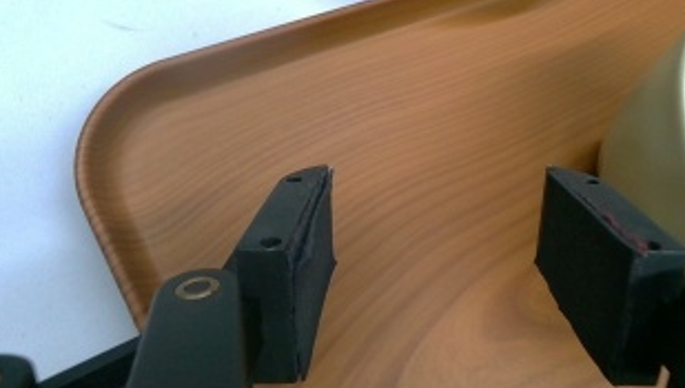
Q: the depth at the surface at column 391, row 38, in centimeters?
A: The surface at column 391, row 38 is at a depth of 17.9 centimeters.
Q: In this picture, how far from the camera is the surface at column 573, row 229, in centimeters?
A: From the viewpoint of this photo, the surface at column 573, row 229 is 8.6 centimeters away.
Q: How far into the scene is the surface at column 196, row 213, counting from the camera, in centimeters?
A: The z-distance from the camera to the surface at column 196, row 213 is 14.7 centimeters.
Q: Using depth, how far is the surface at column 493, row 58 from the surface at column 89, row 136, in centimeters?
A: Measured in 3D, the distance from the surface at column 493, row 58 to the surface at column 89, row 136 is 14.4 centimeters.
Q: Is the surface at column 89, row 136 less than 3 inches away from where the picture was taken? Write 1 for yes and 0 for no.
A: 0
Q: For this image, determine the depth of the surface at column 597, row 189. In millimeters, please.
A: The surface at column 597, row 189 appears at a camera distance of 87 millimeters.
